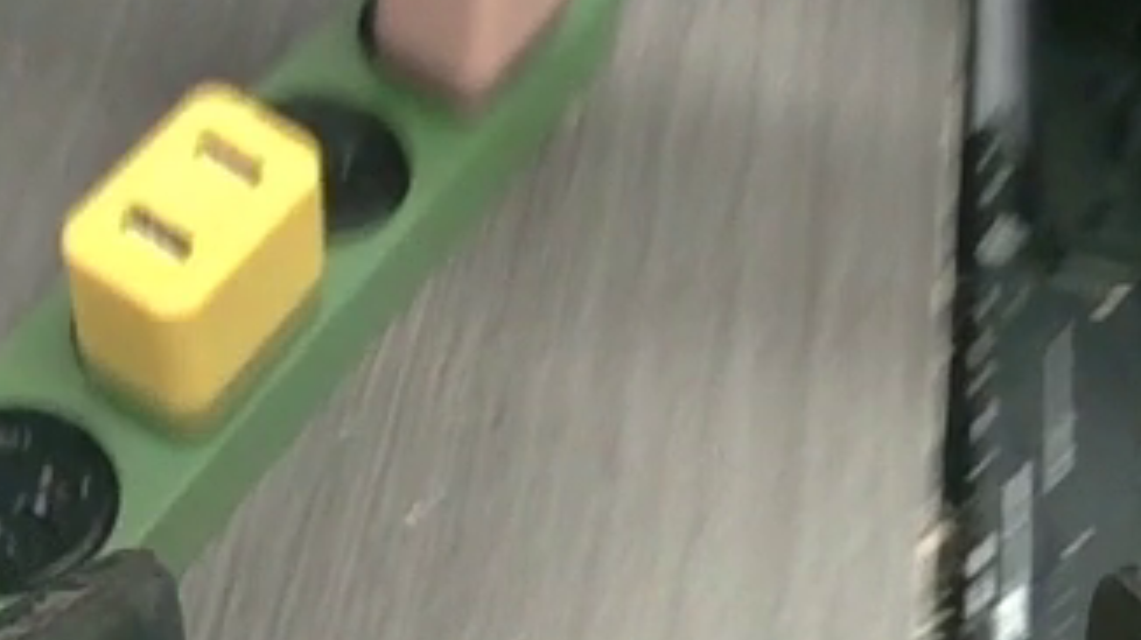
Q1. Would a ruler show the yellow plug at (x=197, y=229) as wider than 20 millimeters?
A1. yes

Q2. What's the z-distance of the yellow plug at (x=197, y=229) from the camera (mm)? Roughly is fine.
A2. 237 millimeters

